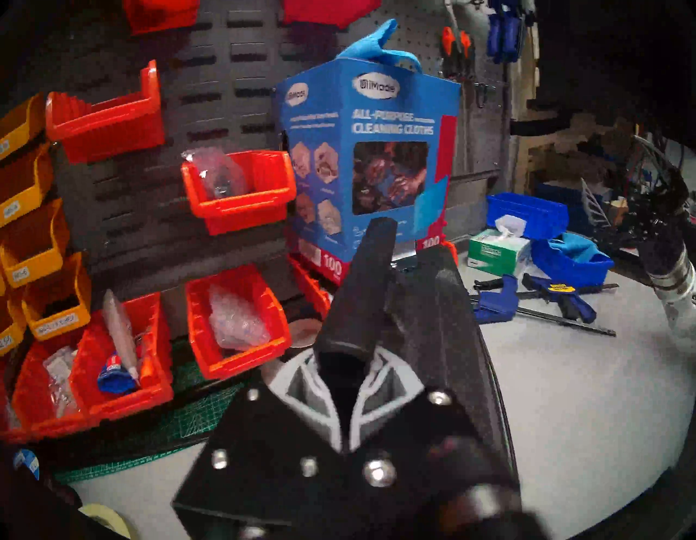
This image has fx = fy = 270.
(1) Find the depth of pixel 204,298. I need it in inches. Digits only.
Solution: 14.1
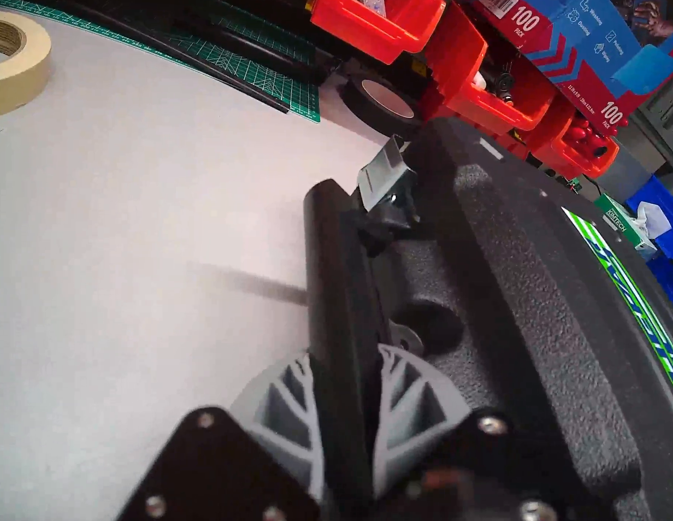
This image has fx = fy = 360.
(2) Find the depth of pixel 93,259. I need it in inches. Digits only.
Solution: 6.2
